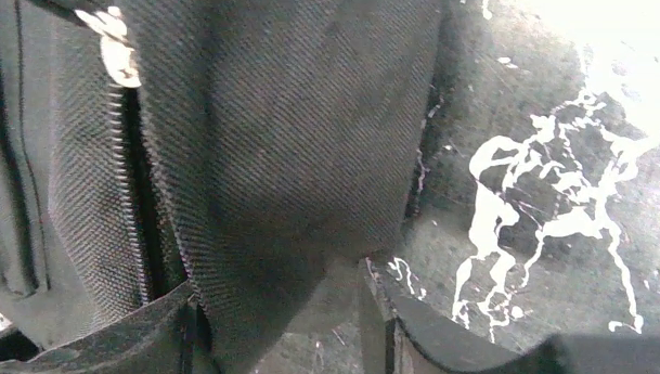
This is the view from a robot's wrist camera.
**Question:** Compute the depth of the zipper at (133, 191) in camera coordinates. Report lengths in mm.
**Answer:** Approximately 113 mm.

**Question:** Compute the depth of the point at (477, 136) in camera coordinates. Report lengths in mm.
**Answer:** Approximately 189 mm.

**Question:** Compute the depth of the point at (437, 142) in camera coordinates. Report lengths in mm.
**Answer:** Approximately 198 mm.

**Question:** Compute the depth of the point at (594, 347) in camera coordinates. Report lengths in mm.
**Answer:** Approximately 34 mm.

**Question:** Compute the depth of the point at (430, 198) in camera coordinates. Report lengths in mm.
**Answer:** Approximately 205 mm.

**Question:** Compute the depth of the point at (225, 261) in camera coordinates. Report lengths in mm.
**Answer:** Approximately 120 mm.

